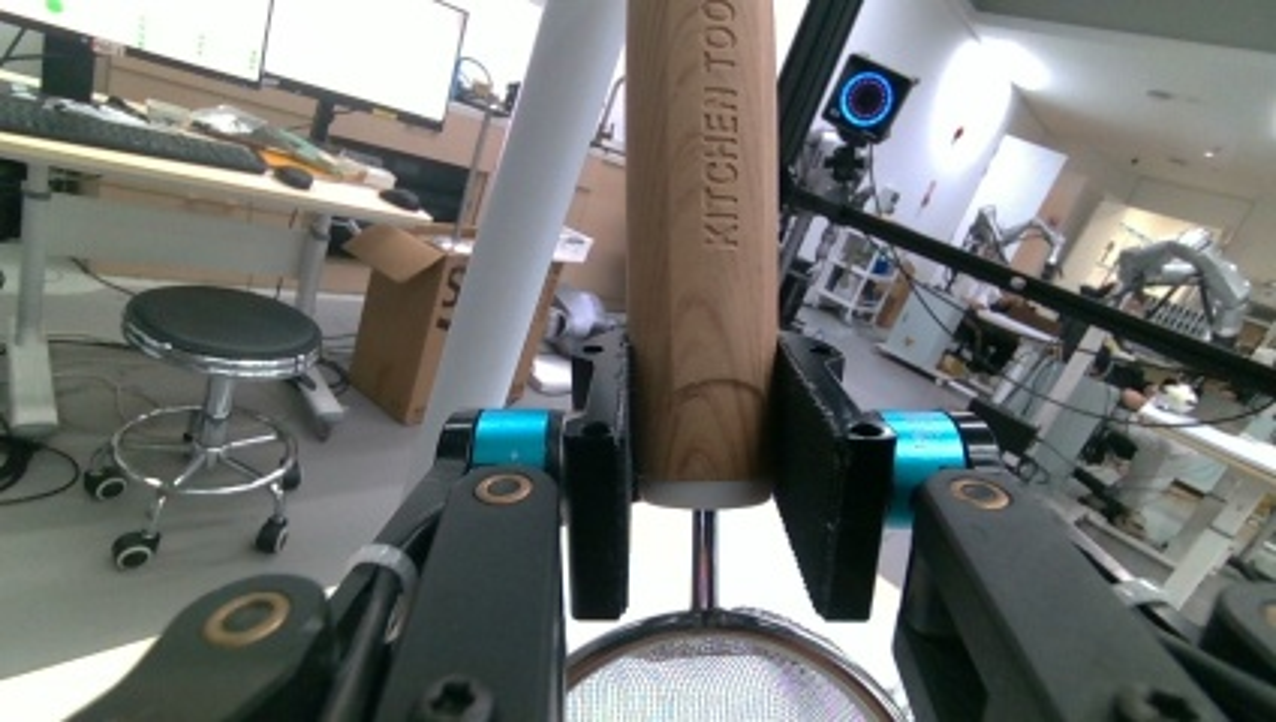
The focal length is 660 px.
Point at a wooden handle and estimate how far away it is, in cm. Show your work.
Position in the image: (702, 169)
Edge pixels: (630, 254), (774, 254)
Apparent size = 774 - 630 = 144 px
Actual size ≈ 2.3 cm
Distance = focal length * actual size / apparent size = 660 * 2.3 / 144 = 10.5 cm
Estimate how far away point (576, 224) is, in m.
3.208
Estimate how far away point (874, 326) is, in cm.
593.1
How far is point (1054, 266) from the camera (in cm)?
521.8
